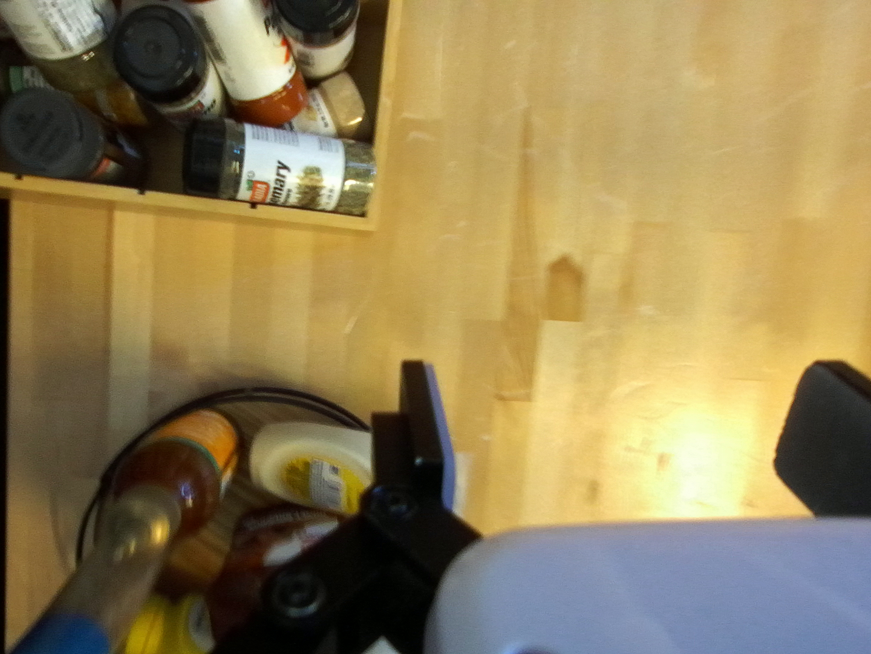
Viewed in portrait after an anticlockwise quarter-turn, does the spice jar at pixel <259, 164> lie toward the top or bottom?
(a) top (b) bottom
b
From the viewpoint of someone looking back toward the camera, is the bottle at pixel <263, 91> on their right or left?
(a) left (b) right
b
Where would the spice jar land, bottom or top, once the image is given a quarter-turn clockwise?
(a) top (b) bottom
a
